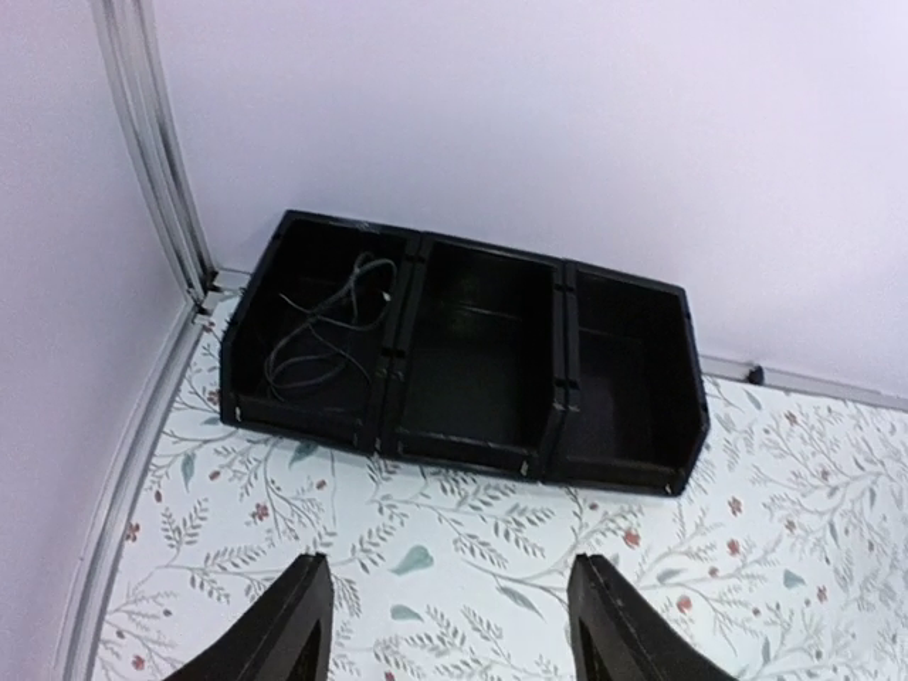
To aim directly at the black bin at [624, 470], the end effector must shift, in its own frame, down.
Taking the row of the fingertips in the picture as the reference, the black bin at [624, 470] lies above it.
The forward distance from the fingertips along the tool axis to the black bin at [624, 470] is 0.201 m.
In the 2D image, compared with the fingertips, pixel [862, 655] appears lower.
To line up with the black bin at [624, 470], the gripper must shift right.
